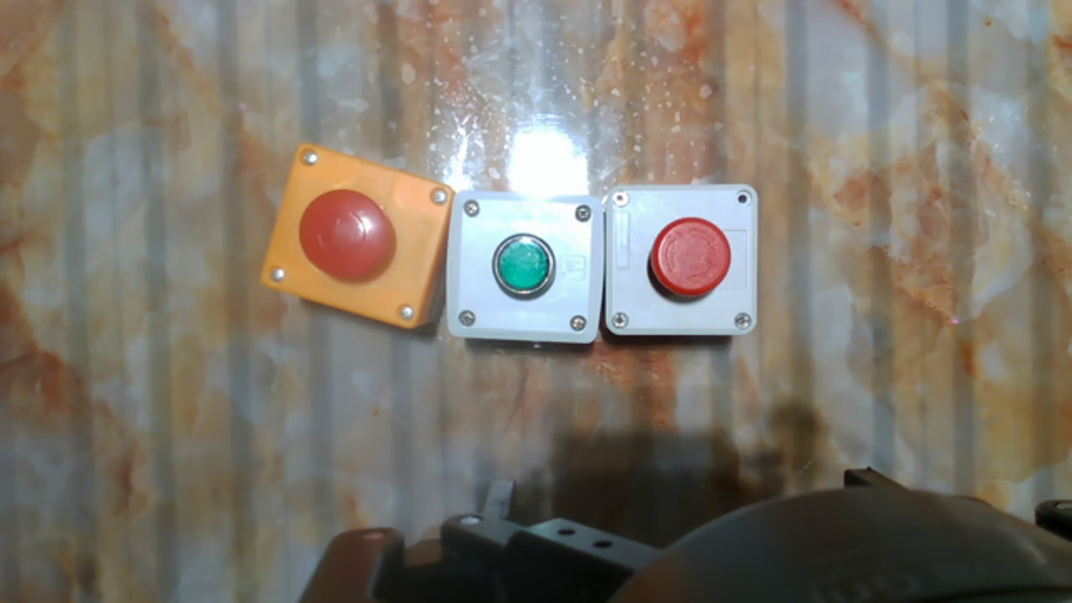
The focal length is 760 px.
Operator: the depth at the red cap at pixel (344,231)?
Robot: The distance from the camera to the red cap at pixel (344,231) comes out to 34.3 cm.
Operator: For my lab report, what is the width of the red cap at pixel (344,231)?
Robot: To grasp the red cap at pixel (344,231), the gripper must open about 4.1 cm.
